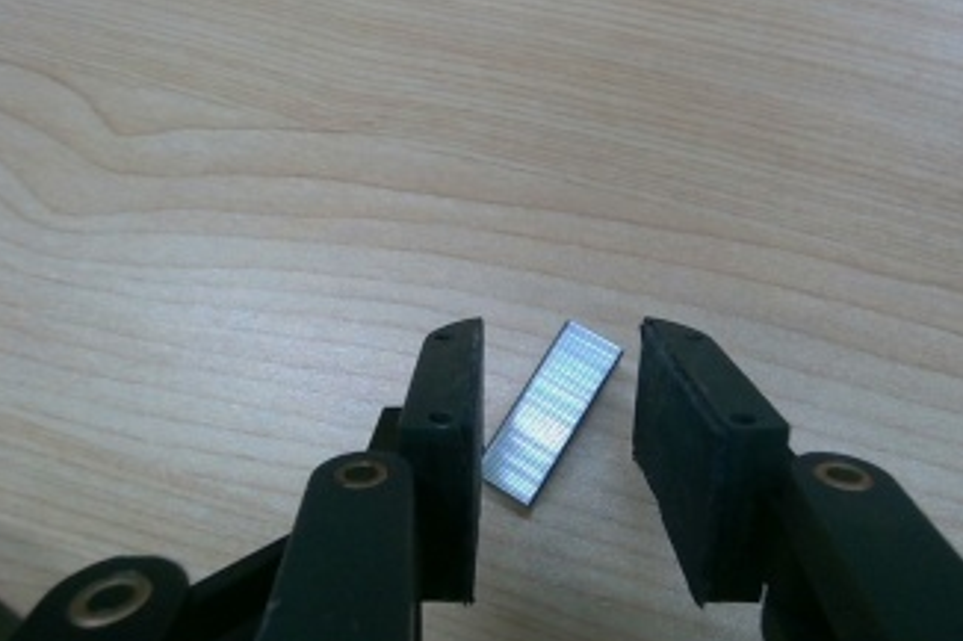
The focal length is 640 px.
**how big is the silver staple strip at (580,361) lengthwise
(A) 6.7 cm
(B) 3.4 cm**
(B)

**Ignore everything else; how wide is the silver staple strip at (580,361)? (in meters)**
0.012 m

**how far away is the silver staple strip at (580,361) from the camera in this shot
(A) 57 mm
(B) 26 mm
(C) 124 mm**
(C)

